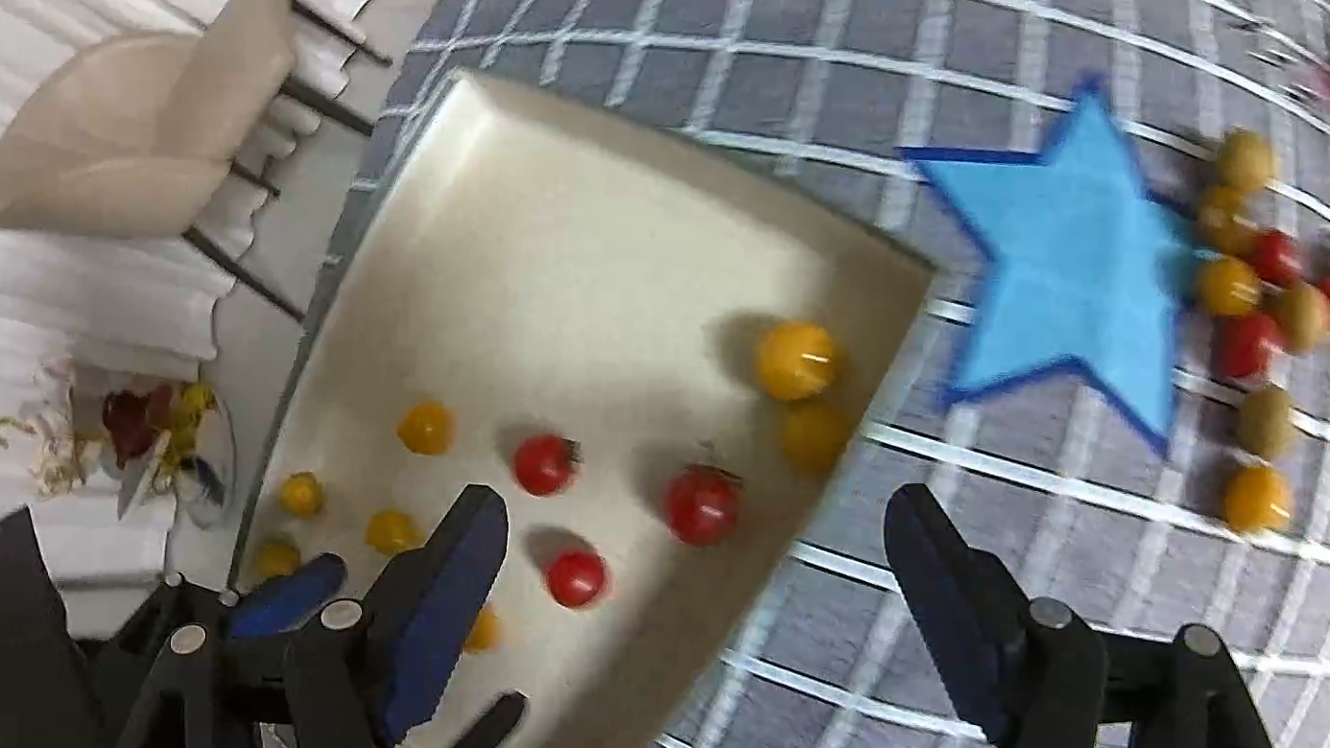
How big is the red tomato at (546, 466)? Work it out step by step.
True span ~ 2.1 cm
Edges: (546, 433), (546, 495)
Span in the image = 495 - 433 = 62 px
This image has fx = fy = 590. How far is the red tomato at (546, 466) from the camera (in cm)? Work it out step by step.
Distance from the camera = focal length * true span / span in the image = 590 * 2.1 / 62 = 20.0 cm
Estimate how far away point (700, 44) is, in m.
0.221
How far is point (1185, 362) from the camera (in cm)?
14.5
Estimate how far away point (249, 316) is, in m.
1.161
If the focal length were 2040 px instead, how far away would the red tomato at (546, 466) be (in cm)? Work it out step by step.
Distance from the camera = focal length * true span / span in the image = 2040 * 2.1 / 62 = 69.1 cm
